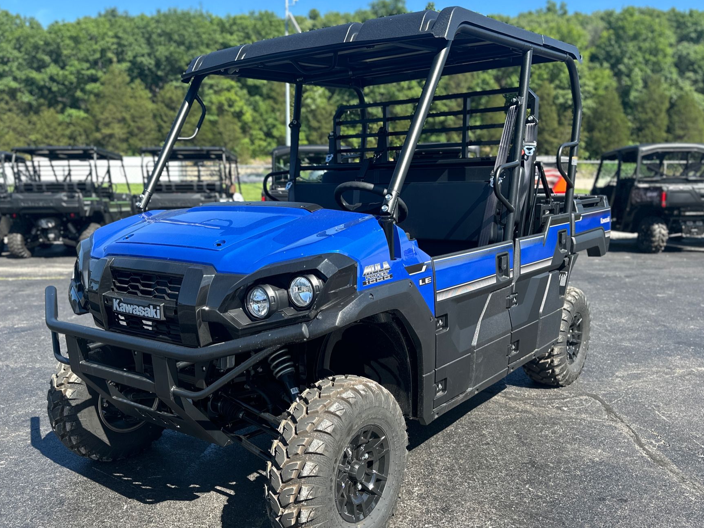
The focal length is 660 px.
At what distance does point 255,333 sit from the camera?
102 inches

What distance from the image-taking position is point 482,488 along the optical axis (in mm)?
3479

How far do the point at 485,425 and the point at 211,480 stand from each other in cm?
182

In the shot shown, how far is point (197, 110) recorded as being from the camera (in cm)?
2995

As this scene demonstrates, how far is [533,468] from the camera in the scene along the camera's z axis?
372cm

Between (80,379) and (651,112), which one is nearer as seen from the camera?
(80,379)

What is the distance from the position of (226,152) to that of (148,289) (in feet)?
39.3

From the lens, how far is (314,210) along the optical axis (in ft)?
10.3

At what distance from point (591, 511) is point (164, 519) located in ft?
6.83

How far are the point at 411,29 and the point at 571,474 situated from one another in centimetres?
250

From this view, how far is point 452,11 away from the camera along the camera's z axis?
310 cm

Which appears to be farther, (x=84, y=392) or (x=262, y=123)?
(x=262, y=123)

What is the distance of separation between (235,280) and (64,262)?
427 inches

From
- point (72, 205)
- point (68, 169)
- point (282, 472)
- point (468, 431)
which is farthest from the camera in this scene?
point (68, 169)

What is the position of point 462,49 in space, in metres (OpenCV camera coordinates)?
(0.69, -1.34, 4.18)

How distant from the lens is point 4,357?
19.2ft

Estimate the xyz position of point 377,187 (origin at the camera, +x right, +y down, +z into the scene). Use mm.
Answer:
(118, -350, 3040)

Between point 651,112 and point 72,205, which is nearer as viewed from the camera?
point 72,205

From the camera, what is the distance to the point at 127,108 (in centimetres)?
5682

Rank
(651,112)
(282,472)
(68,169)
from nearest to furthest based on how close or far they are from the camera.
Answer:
1. (282,472)
2. (68,169)
3. (651,112)

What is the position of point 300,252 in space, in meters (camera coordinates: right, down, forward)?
(-0.21, -0.05, 2.66)

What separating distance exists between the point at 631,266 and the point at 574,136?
7.72 metres

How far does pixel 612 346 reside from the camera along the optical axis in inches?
247
